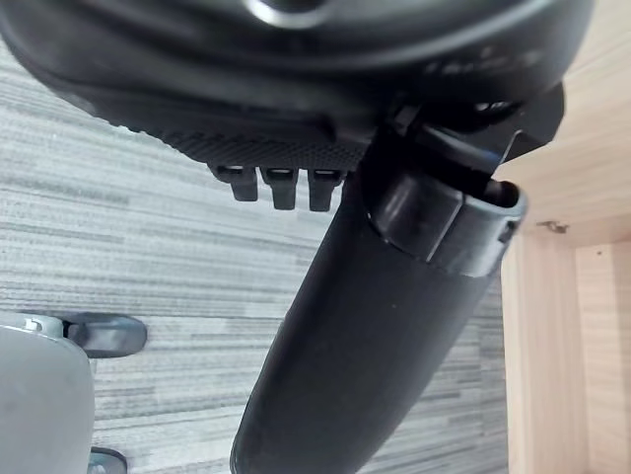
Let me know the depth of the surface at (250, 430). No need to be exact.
Around 3 inches.

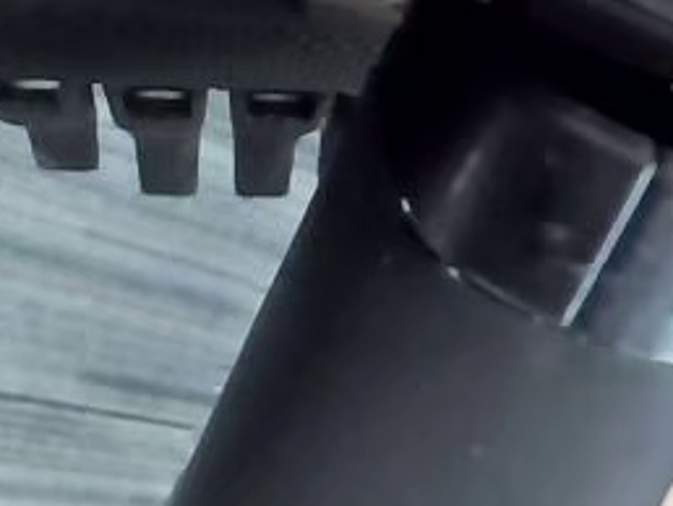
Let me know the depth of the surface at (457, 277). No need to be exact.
Around 2 inches.

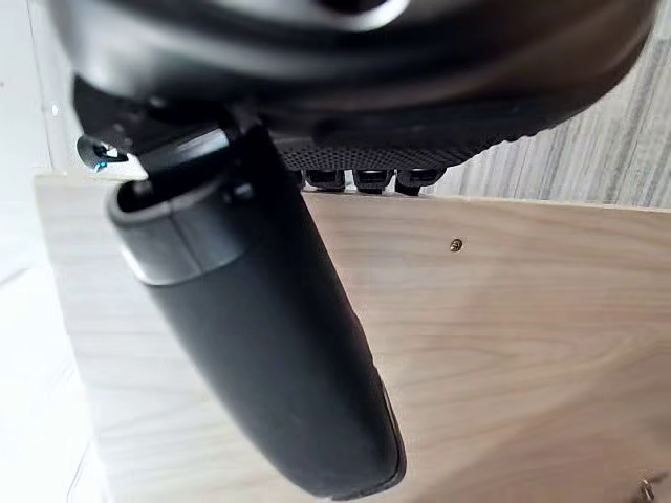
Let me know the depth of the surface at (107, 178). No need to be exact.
Around 5 inches.

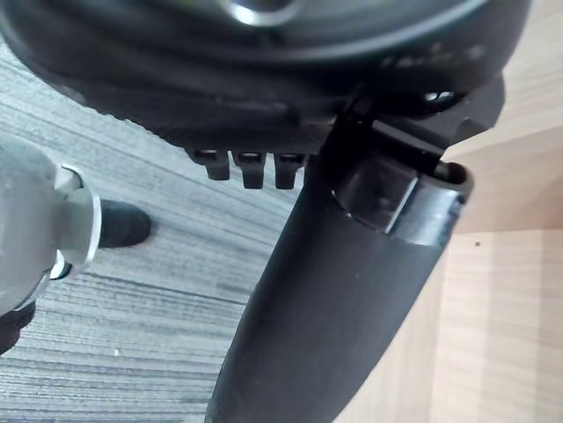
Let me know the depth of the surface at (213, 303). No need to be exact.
Around 18 inches.

